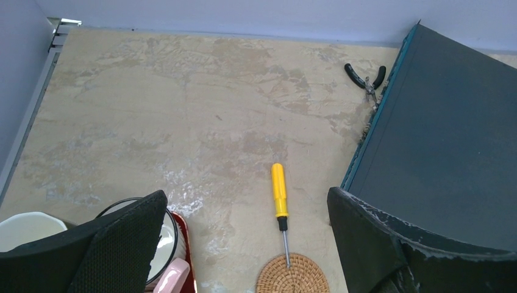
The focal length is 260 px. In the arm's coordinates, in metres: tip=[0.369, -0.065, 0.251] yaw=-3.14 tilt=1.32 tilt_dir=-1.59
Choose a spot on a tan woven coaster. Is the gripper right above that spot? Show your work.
Tan woven coaster: pixel (302, 279)
Spot straight below the gripper: (237, 248)
Gap right in the picture ≈ 0.087 m
Gap up in the picture ≈ -0.037 m
Picture right, in the arm's axes = (cos(yaw), sin(yaw)) = (cos(-3.14), sin(-3.14)) = (-1.000, -0.002)
Picture up, in the arm's axes = (-sin(yaw), cos(yaw)) = (0.002, -1.000)
Move = gap right * picture right + gap up * picture up = 0.087 * (-1.000, -0.002) + (-0.037) * (0.002, -1.000) = (-0.087, 0.037) m
Goal = tip + move = (0.369, -0.065) + (-0.087, 0.037) = (0.282, -0.028) m
Distance to move = sqrt((-0.087)^2 + 0.037^2) = 0.095 m
Lined up (within 0.02 m)? 0.095 >= 0.02, so no
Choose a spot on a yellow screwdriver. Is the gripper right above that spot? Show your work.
Yellow screwdriver: pixel (277, 169)
Spot straight below the gripper: (237, 248)
Gap right in the picture ≈ 0.053 m
Gap up in the picture ≈ 0.111 m
Picture right, in the arm's axes = (cos(yaw), sin(yaw)) = (cos(-3.14), sin(-3.14)) = (-1.000, -0.002)
Picture up, in the arm's axes = (-sin(yaw), cos(yaw)) = (0.002, -1.000)
Move = gap right * picture right + gap up * picture up = 0.053 * (-1.000, -0.002) + 0.111 * (0.002, -1.000) = (-0.053, -0.111) m
Goal = tip + move = (0.369, -0.065) + (-0.053, -0.111) = (0.316, -0.176) m
Distance to move = sqrt((-0.053)^2 + (-0.111)^2) = 0.123 m
Lined up (within 0.02 m)? 0.123 >= 0.02, so no
